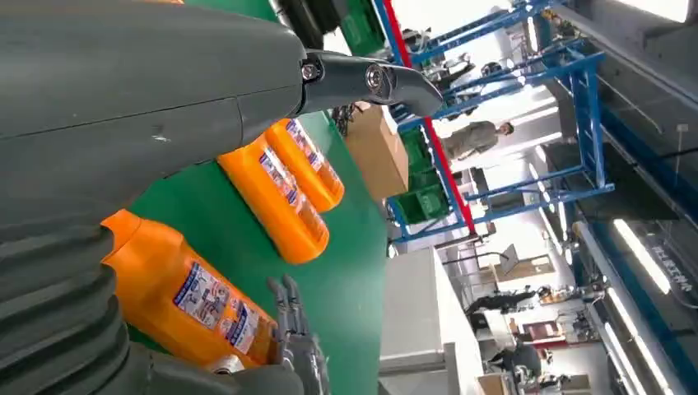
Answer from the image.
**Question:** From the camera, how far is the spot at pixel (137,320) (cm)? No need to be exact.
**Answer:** It's about 28 centimetres away.

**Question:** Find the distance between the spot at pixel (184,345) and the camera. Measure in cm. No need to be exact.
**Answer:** Estimated at 31 centimetres.

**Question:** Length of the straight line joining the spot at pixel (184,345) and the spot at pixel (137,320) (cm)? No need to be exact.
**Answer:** I get 5 centimetres.

